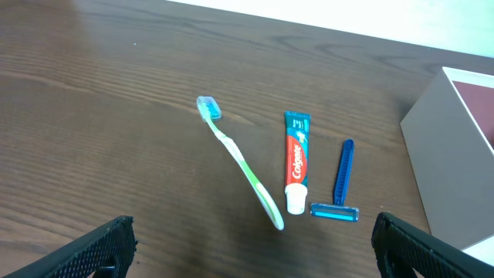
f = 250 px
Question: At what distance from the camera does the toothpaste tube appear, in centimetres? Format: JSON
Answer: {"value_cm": 31.7}

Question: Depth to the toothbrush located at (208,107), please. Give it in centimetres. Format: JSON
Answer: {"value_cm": 31.8}

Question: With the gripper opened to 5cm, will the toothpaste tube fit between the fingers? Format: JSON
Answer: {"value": true}

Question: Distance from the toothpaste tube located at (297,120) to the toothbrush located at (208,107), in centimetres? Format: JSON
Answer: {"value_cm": 11.3}

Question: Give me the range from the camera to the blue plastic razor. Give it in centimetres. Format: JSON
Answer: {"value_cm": 24.2}

